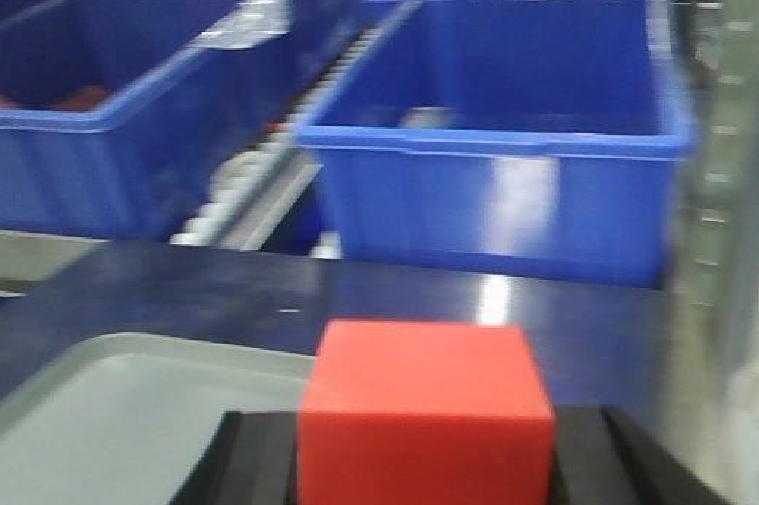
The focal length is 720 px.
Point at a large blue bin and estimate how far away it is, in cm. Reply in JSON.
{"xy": [548, 110], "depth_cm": 103.5}
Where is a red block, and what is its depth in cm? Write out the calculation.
Pixel: (428, 417)
Edges: (299, 467), (548, 476)
Span in the image = sqrt((548 - 299)**2 + (476 - 467)**2) = 249 px
Actual span ~ 3.4 cm
Depth = focal length * actual span / span in the image = 720 * 3.4 / 249 = 9.8 cm
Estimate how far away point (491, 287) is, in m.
0.659
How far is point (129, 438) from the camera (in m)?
0.487
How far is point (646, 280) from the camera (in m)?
0.661
